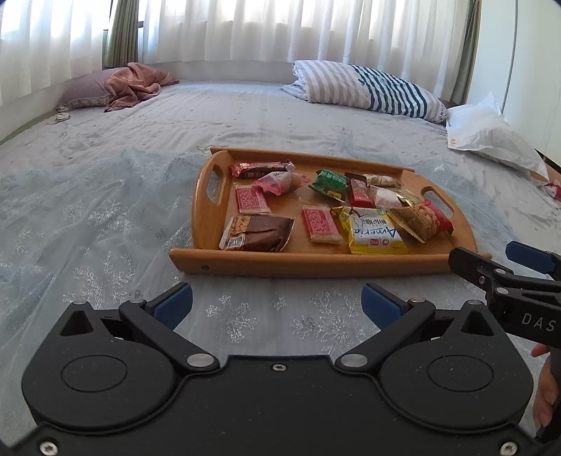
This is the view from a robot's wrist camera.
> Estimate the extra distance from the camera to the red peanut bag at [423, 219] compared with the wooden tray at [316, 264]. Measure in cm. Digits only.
5
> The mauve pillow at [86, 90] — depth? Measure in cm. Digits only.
81
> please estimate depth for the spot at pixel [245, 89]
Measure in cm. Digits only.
119
